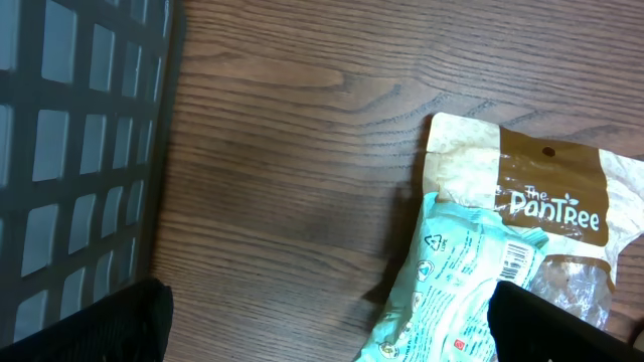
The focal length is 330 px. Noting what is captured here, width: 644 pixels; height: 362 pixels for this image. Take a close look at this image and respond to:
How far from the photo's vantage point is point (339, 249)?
0.24m

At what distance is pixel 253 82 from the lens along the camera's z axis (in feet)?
0.76

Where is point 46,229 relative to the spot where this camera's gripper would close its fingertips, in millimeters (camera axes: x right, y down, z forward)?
(-106, -15, 30)

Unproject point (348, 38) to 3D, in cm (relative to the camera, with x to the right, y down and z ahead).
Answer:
(1.7, -9.8, 22.2)

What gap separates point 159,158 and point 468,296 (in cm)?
21.9

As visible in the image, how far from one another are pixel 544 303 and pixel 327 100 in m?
0.18

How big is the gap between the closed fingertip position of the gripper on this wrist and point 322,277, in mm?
151

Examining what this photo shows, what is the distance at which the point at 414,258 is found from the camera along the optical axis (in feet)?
0.62

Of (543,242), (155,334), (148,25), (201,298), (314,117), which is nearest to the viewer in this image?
(155,334)

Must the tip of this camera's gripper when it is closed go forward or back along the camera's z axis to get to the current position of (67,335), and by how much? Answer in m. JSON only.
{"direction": "back", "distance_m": 0.031}

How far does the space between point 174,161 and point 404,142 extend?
0.17 metres

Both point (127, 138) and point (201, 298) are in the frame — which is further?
point (201, 298)

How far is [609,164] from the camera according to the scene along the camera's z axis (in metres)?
0.21

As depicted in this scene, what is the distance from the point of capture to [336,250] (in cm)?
23.9

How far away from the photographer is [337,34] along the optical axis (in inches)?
8.76

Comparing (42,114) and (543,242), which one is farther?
(543,242)

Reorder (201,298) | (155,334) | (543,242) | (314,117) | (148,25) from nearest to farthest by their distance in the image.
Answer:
1. (155,334)
2. (148,25)
3. (543,242)
4. (314,117)
5. (201,298)

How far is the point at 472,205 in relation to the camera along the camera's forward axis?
0.20m

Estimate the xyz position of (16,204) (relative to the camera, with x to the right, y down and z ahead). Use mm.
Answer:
(-104, 8, 109)

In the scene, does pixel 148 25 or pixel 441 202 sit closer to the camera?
pixel 148 25

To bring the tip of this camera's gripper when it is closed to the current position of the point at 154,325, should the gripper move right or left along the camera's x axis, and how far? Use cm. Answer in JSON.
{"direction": "left", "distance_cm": 4.7}

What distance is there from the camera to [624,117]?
215 mm

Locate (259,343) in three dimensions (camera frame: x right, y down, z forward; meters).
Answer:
(-0.050, 0.125, 0.252)

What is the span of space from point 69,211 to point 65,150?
0.03 meters

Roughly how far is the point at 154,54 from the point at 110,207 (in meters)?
0.09

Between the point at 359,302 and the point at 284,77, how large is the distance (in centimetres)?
17.1

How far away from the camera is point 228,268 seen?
0.25 m
